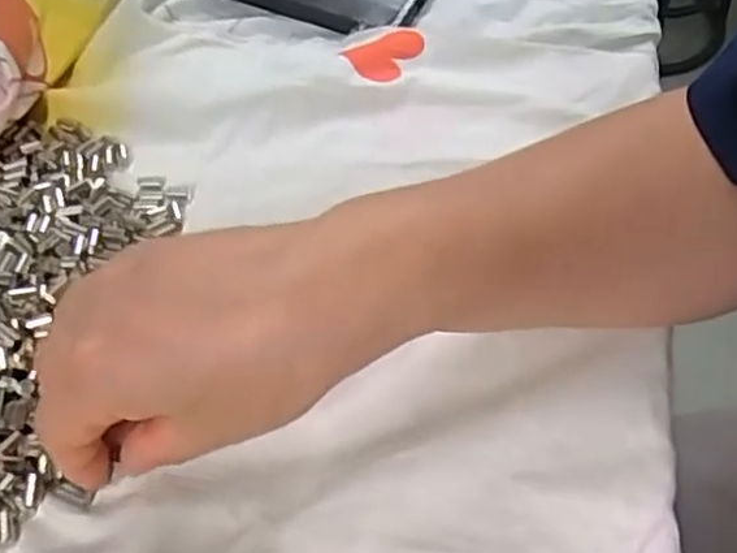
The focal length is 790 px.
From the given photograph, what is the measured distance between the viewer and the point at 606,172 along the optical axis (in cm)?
27.4

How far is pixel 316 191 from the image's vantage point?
370 millimetres

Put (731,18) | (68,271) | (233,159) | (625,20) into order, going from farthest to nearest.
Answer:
(731,18), (625,20), (233,159), (68,271)

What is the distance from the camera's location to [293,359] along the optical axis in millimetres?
237

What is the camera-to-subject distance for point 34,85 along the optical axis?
1.334 feet

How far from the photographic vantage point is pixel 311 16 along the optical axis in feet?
1.46

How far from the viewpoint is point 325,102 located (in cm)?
39.6

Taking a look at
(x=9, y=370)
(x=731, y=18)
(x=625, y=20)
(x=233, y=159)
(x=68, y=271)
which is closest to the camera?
(x=9, y=370)

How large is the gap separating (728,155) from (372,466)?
16.9 centimetres

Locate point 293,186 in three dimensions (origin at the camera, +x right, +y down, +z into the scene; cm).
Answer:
(-3.5, -4.3, 37.4)

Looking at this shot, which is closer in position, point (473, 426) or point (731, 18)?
point (473, 426)

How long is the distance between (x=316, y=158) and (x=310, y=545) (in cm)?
18.5

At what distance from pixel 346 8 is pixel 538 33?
0.358 ft

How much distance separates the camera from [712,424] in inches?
18.00

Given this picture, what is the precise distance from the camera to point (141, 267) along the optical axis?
24.1 centimetres

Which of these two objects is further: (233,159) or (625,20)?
(625,20)

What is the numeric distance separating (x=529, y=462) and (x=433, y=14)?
27.8 centimetres

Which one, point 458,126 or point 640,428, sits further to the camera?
point 458,126

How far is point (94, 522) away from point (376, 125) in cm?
21.5

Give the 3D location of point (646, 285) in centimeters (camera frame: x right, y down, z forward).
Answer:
(10.0, 0.3, 27.8)

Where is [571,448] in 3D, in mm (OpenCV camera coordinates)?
(74, 62, 284)

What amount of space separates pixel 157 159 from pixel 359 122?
0.10 metres

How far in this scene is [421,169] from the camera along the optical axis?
0.38 metres
